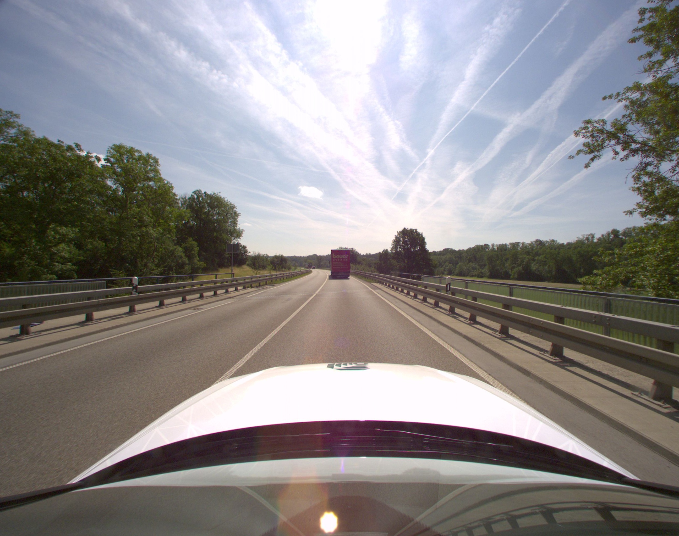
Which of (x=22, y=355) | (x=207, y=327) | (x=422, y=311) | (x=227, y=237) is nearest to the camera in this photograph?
(x=22, y=355)

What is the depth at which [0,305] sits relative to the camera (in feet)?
16.2

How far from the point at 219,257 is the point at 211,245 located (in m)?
10.7

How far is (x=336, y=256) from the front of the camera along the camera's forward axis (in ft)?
110

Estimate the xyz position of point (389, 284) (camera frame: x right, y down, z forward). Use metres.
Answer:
(3.31, 1.29, 18.70)

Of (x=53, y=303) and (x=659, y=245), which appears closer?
(x=53, y=303)

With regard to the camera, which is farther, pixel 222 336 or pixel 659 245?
pixel 659 245

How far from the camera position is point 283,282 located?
25577 mm

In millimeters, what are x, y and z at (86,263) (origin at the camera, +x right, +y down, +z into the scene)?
(-30376, -299, 29926)

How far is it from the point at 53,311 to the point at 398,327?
788 cm

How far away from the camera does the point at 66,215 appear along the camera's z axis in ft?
82.7

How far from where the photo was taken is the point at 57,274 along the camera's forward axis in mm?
26384

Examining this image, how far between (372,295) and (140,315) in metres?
9.75

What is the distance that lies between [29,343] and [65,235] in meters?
32.7

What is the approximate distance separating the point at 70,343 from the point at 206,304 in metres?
5.74

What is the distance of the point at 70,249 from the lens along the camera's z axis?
98.4 feet

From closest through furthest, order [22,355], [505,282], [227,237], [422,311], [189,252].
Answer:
1. [22,355]
2. [505,282]
3. [422,311]
4. [189,252]
5. [227,237]

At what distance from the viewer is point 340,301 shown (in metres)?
11.3

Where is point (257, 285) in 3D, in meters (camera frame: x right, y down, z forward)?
(-7.05, 1.53, 20.71)

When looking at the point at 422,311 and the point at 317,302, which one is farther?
the point at 317,302

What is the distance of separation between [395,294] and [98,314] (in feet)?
37.6

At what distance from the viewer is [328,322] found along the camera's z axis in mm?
7086

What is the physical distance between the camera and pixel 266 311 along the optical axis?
9131 millimetres
